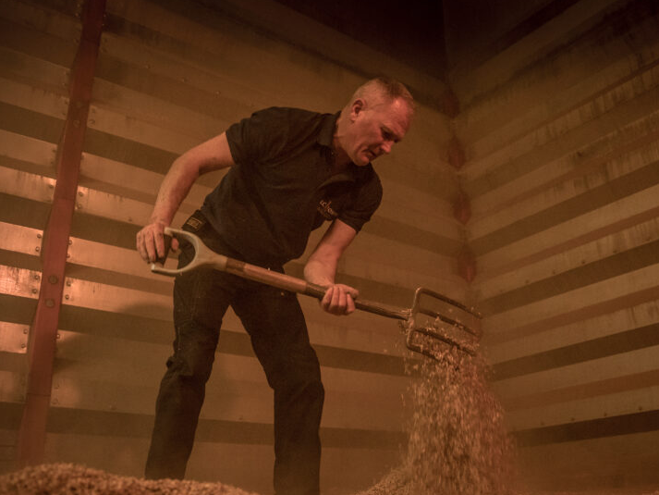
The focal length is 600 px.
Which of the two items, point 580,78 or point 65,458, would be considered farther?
point 580,78

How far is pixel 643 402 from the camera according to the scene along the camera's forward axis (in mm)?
3322

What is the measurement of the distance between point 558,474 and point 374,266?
1.75m

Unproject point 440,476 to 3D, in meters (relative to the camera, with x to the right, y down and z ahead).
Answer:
(0.44, 0.91, 2.32)

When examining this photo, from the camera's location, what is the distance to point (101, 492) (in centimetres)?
149

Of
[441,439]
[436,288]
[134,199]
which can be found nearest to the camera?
[441,439]

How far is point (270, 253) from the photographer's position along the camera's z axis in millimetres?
2564

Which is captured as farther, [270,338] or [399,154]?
[399,154]

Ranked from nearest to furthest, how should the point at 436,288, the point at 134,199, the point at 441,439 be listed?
the point at 441,439 < the point at 134,199 < the point at 436,288

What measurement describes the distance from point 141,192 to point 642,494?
3019 mm

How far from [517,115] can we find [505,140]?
218 mm

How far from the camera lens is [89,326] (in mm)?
3042

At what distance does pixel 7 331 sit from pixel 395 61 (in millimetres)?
3526

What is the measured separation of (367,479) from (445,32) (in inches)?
154

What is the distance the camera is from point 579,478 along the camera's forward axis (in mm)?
3499

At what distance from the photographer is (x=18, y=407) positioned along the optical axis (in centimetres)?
278

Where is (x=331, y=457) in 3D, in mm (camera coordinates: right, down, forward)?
(12, 1232, 3446)

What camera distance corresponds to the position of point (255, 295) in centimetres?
254

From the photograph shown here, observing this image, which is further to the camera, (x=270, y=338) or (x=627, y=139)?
(x=627, y=139)

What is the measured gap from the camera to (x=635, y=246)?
141 inches

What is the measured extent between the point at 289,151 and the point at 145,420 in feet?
5.07

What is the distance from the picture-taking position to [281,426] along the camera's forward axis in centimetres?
239

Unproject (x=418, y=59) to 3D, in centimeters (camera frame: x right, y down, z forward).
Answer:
(76, -160, 514)
